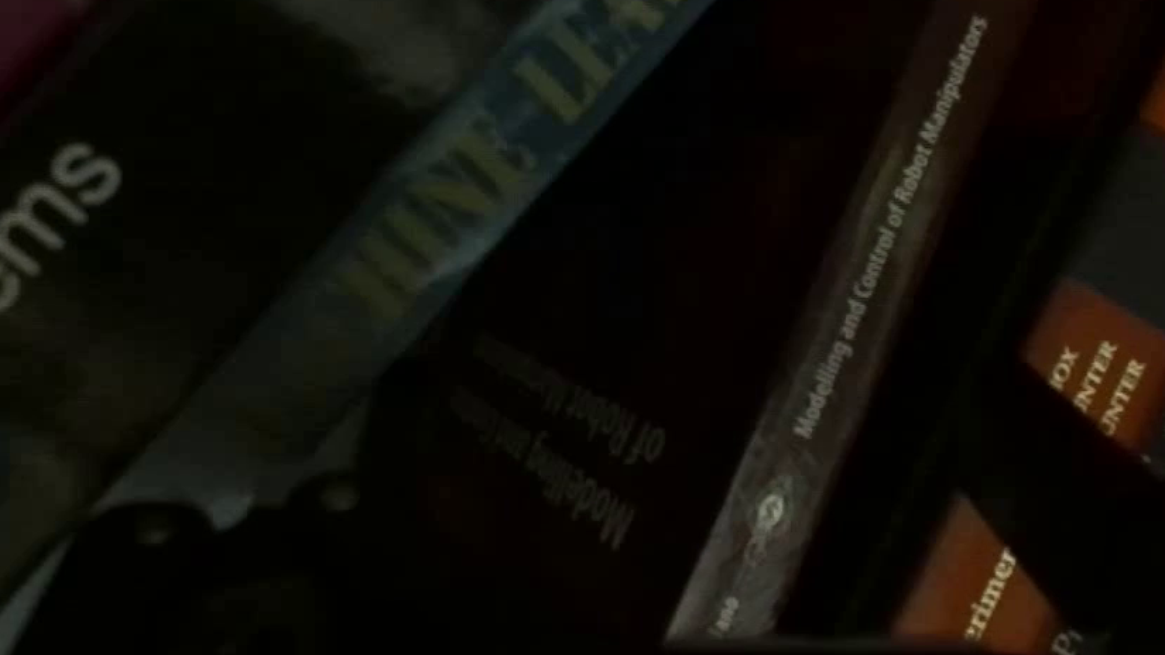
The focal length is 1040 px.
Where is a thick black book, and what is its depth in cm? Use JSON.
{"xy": [346, 83], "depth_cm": 12.4}
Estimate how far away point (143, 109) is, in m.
0.118
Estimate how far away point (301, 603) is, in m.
0.113
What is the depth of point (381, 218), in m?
0.140
